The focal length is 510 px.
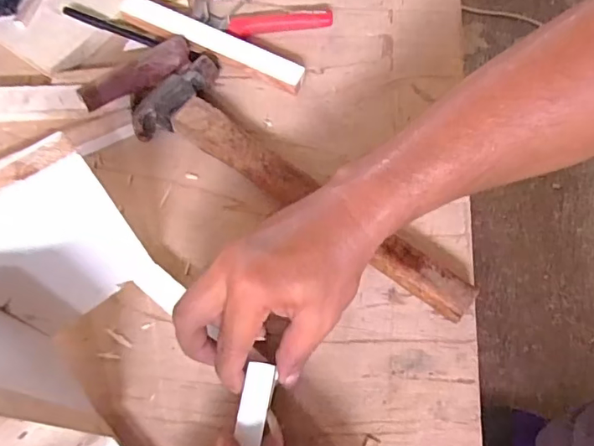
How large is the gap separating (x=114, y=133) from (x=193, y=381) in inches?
8.52

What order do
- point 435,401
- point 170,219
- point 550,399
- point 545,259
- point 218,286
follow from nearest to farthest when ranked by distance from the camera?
point 218,286 → point 435,401 → point 170,219 → point 550,399 → point 545,259

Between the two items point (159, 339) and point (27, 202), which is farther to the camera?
point (159, 339)

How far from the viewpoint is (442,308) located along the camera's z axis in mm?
365

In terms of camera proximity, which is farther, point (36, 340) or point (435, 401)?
point (435, 401)

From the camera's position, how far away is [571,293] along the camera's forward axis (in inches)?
44.21

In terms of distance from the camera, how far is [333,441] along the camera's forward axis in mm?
344

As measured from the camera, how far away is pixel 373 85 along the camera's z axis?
0.46 m

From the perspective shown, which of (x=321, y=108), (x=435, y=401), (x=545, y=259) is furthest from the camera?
(x=545, y=259)

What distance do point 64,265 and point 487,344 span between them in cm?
95.9

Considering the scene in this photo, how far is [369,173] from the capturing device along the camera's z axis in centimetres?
32.5

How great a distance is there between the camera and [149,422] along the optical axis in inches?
13.84

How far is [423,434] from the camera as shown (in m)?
0.34

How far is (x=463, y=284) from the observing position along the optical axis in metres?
0.36

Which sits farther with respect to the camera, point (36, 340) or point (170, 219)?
point (170, 219)

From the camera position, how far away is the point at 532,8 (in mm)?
1420

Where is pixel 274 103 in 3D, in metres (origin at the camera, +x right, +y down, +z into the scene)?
(-0.020, -0.107, 0.456)

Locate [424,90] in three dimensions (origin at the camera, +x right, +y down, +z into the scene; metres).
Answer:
(0.114, -0.119, 0.456)

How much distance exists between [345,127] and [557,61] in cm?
18.4

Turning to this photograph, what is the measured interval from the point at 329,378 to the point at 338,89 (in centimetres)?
25.2

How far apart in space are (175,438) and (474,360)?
21.4 centimetres

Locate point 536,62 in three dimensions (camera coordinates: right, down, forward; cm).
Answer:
(14.0, -9.4, 29.8)

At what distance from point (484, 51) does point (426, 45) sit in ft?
3.03
